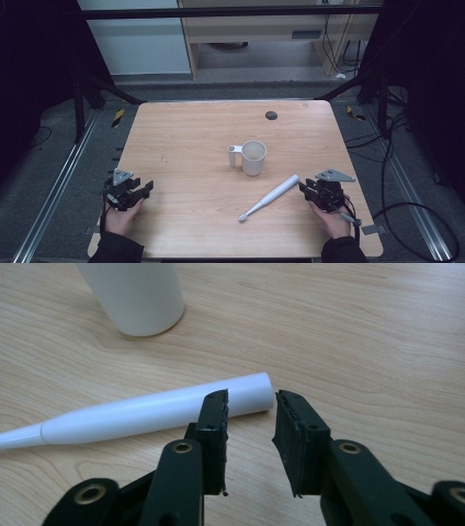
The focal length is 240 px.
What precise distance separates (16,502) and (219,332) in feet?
0.608

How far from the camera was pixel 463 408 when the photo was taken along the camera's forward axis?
0.160m

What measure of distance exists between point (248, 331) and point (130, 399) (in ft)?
0.381

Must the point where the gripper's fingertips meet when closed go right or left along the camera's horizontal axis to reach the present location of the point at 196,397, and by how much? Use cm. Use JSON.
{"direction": "left", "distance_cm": 3.2}

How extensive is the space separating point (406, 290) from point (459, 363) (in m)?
0.093

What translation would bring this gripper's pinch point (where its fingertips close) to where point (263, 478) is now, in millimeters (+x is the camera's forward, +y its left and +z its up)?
(30, -10, -42)

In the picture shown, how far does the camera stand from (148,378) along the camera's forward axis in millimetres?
191

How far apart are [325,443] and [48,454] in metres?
0.178

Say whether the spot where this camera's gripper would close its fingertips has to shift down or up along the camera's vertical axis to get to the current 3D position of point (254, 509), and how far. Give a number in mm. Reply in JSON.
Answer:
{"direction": "down", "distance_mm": 56}

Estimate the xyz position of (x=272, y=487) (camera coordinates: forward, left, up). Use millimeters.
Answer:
(139, -24, -54)

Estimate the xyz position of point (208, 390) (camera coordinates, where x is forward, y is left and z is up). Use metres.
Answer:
(0.153, 0.014, 0.003)

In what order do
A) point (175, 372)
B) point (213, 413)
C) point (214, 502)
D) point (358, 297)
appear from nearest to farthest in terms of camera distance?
point (213, 413), point (214, 502), point (175, 372), point (358, 297)

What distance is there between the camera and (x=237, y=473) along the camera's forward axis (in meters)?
0.145

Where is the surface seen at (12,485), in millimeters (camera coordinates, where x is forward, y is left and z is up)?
(150, 138, -58)

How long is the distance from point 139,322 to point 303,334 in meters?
0.141

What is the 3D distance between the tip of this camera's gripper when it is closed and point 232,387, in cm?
4.3

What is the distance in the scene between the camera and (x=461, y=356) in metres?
0.184

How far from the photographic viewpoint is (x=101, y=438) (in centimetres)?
15.3

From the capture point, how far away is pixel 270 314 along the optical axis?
22.5 cm

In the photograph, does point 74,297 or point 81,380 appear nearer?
point 81,380

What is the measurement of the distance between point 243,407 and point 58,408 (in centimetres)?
14.3

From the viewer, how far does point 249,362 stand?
0.635 feet

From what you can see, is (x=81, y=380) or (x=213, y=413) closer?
(x=213, y=413)

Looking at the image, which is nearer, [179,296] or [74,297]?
[179,296]

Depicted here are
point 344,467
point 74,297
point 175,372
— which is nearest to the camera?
point 344,467

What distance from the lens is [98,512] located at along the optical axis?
0.051 metres

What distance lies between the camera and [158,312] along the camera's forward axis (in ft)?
0.656
